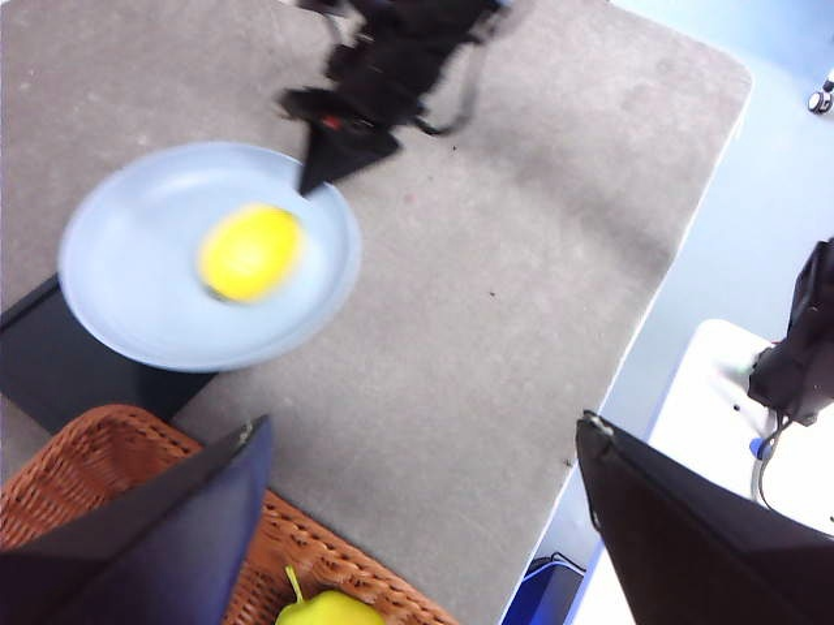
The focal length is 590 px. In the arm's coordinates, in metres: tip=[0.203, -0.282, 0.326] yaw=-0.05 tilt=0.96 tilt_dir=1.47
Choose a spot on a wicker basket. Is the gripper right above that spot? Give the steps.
Wicker basket: at (78, 475)
Going straight down, the gripper lands at: (394, 611)
Error right in the image: about -0.206 m
Error up in the image: about 0.078 m
Image right, in the arm's axes = (cos(yaw), sin(yaw)) = (cos(-0.05), sin(-0.05)) = (0.999, -0.050)
Image up, in the arm's axes = (-sin(yaw), cos(yaw)) = (0.050, 0.999)
Move = error right * image right + error up * image up = -0.206 * (0.999, -0.050) + 0.078 * (0.050, 0.999) = (-0.202, 0.088) m
Target = tip + move = (0.203, -0.282) + (-0.202, 0.088) = (0.001, -0.194) m
Distance to move = sqrt((-0.202)^2 + 0.088^2) = 0.220 m
Lined up (within 0.02 m)? 0.220 >= 0.02, so no
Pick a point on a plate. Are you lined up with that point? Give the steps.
Plate: at (158, 288)
Going straight down, the gripper lands at: (394, 611)
Error right in the image: about -0.204 m
Error up in the image: about 0.246 m
Image right, in the arm's axes = (cos(yaw), sin(yaw)) = (cos(-0.05), sin(-0.05)) = (0.999, -0.050)
Image up, in the arm's axes = (-sin(yaw), cos(yaw)) = (0.050, 0.999)
Move = error right * image right + error up * image up = -0.204 * (0.999, -0.050) + 0.246 * (0.050, 0.999) = (-0.191, 0.256) m
Target = tip + move = (0.203, -0.282) + (-0.191, 0.256) = (0.012, -0.026) m
Distance to move = sqrt((-0.191)^2 + 0.256^2) = 0.319 m
Lined up (within 0.02 m)? 0.319 >= 0.02, so no
